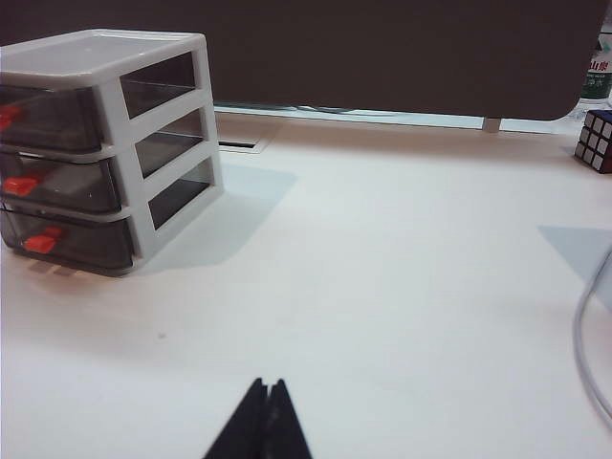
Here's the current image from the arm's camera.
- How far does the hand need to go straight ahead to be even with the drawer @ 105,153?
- About 22.3 centimeters.
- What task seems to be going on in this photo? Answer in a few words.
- Unclear; no task visibly underway
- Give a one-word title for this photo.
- Tabletop
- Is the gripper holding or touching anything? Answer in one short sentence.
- No, the gripper does not appear to be holding or touching anything.
